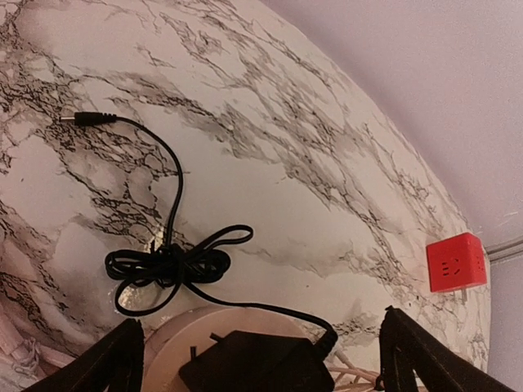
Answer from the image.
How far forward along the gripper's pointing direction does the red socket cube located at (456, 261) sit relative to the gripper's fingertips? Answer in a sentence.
The along-axis distance from the fingertips to the red socket cube located at (456, 261) works out to 13.2 cm.

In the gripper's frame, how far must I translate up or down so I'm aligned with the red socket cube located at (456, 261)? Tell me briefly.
Go 9.1 cm down.

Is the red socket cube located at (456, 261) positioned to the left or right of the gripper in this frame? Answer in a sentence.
For alignment with the red socket cube located at (456, 261), the direction of travel is right.

